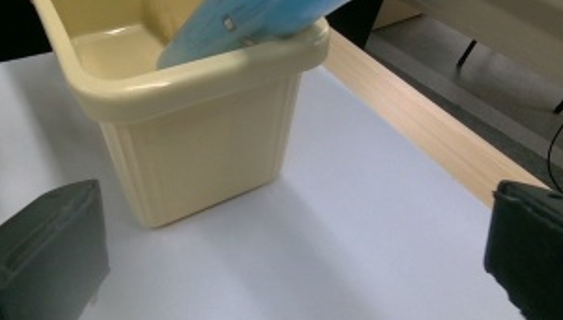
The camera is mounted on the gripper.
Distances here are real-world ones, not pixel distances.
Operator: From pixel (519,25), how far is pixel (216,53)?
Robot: 135.9 cm
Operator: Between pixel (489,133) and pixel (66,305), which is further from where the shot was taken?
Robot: pixel (489,133)
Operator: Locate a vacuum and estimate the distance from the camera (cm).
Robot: I'd need a view that shows the vacuum, and this one doesn't.
